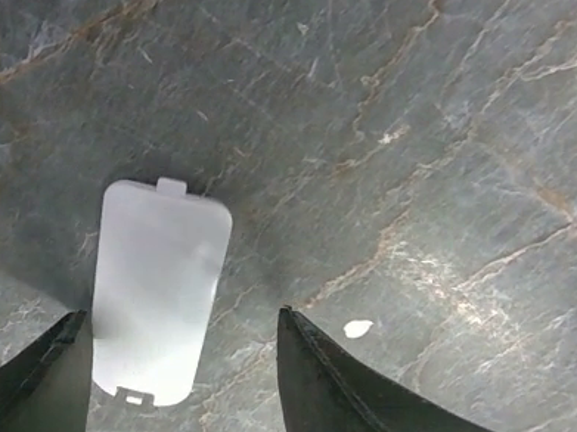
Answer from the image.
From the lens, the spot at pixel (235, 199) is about 5 inches away.
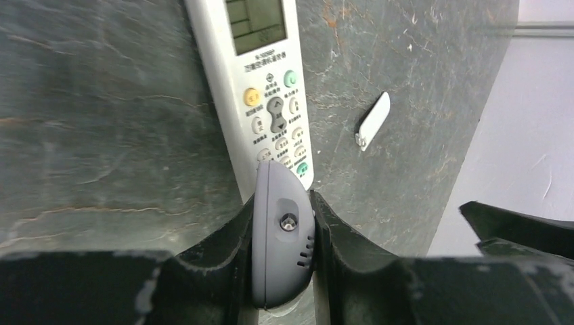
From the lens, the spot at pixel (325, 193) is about 10 inches away.
